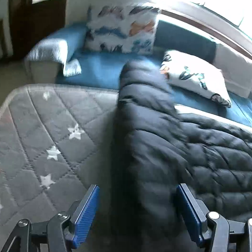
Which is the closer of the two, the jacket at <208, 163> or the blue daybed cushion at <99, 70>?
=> the jacket
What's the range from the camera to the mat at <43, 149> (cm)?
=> roughly 20.1 cm
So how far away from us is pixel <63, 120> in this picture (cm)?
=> roughly 24.0 cm
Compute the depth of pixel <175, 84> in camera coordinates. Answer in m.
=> roughly 0.918 m
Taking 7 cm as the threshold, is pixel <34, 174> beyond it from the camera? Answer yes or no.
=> yes
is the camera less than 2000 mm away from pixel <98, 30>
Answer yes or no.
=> yes
